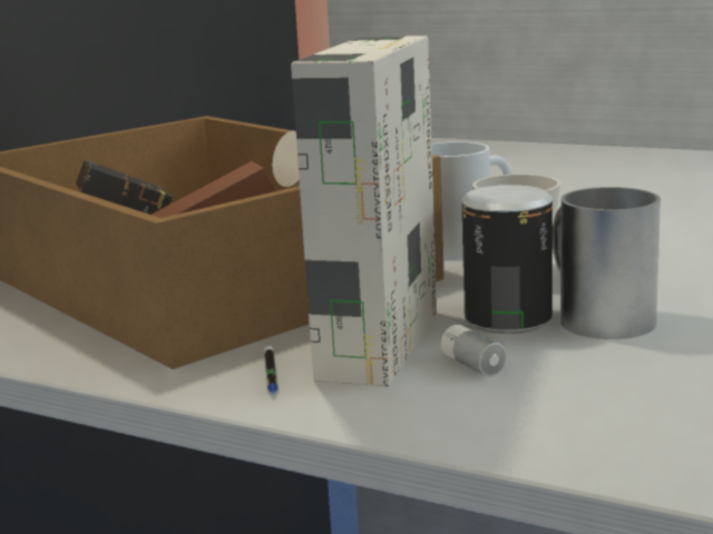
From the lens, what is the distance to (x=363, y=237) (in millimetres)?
762

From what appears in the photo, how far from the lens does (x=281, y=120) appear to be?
5.877ft

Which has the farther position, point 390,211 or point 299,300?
point 299,300

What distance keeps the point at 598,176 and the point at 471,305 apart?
1.895 feet

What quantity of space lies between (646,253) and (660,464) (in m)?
0.231

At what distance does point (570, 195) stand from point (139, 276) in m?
0.358

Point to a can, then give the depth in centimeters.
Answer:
(507, 258), 85.9 centimeters

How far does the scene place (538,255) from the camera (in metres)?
0.865

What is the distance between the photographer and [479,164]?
1062 millimetres

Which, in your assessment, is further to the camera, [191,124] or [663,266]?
[191,124]

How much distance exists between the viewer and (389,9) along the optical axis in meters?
1.692

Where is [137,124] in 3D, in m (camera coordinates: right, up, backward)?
(-0.301, 0.197, -1.476)

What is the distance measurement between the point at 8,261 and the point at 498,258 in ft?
1.664

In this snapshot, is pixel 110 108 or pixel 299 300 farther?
pixel 110 108

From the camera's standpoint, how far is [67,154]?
117.2 cm

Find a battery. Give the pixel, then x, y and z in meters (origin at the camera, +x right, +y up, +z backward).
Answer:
[474,349], at (0.087, -0.062, -0.799)

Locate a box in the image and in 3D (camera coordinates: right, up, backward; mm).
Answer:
(121,188), at (-223, 75, -1020)

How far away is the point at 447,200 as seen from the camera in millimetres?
1065

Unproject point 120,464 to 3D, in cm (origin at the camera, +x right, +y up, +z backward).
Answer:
(-33.3, -28.0, -151.7)

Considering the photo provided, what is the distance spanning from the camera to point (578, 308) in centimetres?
86.5
